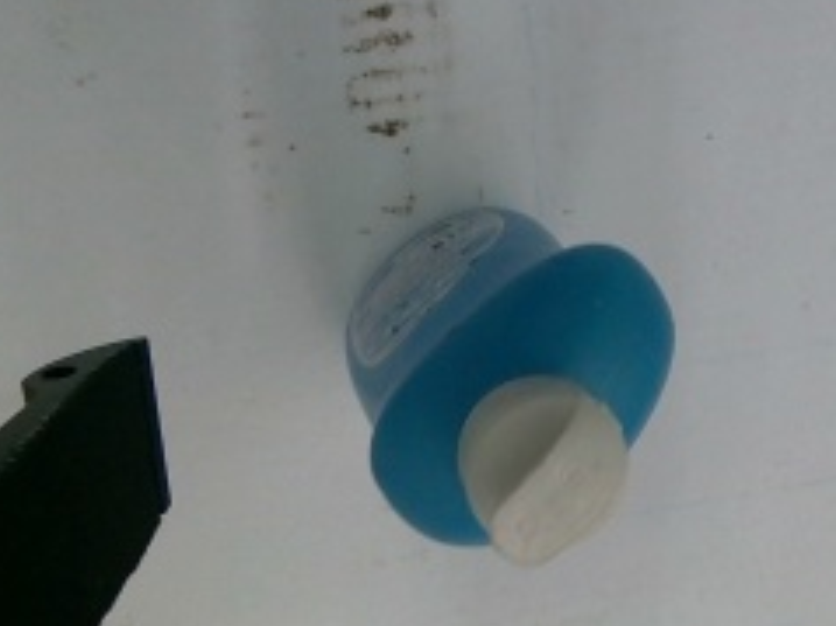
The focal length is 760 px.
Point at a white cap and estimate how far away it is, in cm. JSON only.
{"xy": [543, 449], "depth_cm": 13.7}
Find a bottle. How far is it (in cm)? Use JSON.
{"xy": [512, 326], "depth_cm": 16.7}
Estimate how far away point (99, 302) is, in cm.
31.2
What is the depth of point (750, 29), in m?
0.33
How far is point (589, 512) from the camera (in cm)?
14.0
